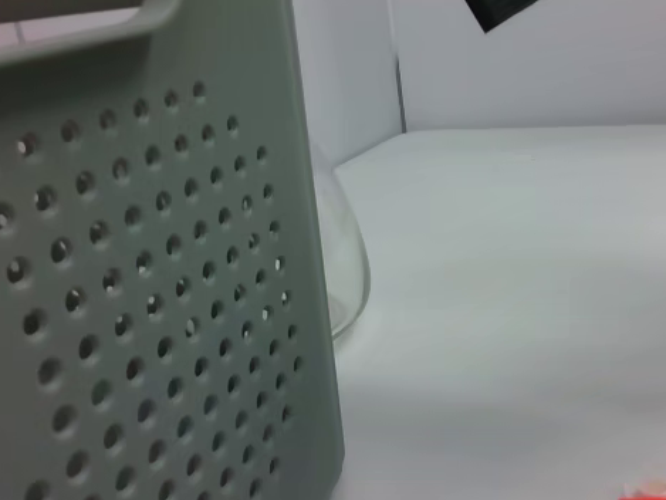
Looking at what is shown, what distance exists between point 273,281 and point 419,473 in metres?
0.099

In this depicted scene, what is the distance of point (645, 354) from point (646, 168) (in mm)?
266

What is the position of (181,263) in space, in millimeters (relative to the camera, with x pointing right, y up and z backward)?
(-34, -3, -195)

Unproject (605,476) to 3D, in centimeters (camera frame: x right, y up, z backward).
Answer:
(8.6, -7.1, -27.2)

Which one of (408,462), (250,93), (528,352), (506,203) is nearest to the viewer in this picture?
(250,93)

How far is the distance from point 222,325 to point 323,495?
0.080 metres

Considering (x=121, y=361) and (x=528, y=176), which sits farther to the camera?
(x=528, y=176)

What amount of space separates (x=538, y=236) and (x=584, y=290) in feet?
0.269

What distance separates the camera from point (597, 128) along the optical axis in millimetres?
696

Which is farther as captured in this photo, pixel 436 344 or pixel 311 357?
pixel 436 344

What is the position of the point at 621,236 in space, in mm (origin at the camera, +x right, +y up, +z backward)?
(154, 7, -464)

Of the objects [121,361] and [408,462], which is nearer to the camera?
[121,361]

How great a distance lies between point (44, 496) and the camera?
16.4cm

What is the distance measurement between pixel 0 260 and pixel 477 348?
0.247m

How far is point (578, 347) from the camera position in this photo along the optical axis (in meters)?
0.354

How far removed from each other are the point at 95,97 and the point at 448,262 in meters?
0.318

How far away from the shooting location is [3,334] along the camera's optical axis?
15.5 cm

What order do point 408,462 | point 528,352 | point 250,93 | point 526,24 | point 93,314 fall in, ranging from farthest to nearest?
point 526,24 > point 528,352 > point 408,462 > point 250,93 > point 93,314

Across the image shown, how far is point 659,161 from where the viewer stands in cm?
58.5

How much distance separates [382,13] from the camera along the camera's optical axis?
76.1 centimetres

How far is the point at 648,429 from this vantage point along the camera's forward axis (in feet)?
0.960

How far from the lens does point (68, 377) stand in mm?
168

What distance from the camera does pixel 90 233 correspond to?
17.1cm
